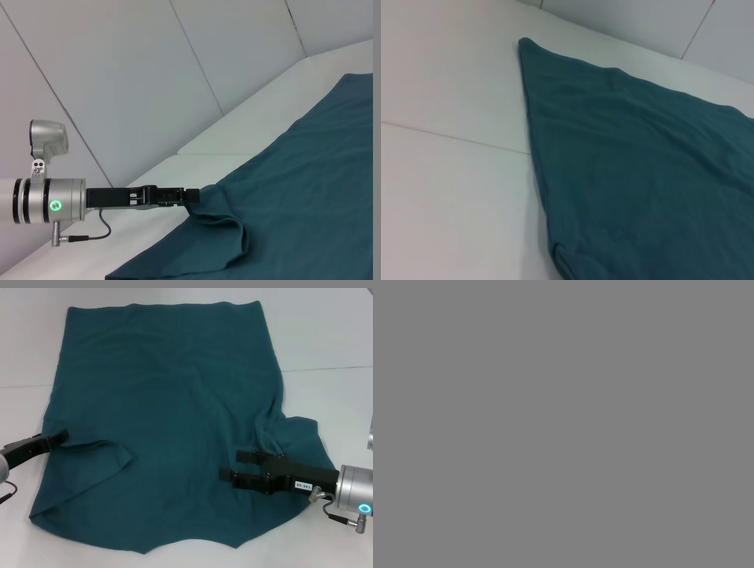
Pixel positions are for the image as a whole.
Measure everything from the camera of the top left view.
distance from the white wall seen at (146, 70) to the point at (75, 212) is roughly fifty-five centimetres
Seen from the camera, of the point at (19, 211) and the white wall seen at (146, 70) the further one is the white wall seen at (146, 70).
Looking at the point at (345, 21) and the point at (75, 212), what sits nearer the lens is the point at (75, 212).
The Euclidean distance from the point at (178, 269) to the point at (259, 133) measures thirty-nine centimetres.
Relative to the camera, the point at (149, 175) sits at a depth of eighty-five centimetres.
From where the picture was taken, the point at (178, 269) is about forty-two centimetres away.
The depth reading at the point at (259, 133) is seventy-three centimetres.
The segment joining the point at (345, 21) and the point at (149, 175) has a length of seventy centimetres.
